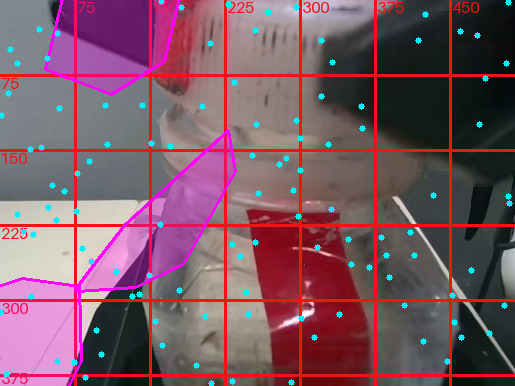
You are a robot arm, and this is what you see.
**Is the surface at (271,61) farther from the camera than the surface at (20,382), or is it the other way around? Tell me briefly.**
The surface at (20,382), it's more distant.

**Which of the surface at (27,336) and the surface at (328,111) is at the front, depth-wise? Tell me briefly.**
That would be the surface at (328,111).

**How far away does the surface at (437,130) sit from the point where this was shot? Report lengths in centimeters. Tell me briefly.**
That's 6.4 cm.

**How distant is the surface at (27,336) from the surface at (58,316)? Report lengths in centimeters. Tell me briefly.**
approx 3.2 cm

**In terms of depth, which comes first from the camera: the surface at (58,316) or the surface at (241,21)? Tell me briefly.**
The surface at (241,21) is the nearer one.

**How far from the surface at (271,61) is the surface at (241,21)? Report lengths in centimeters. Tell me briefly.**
0.8 cm or so.

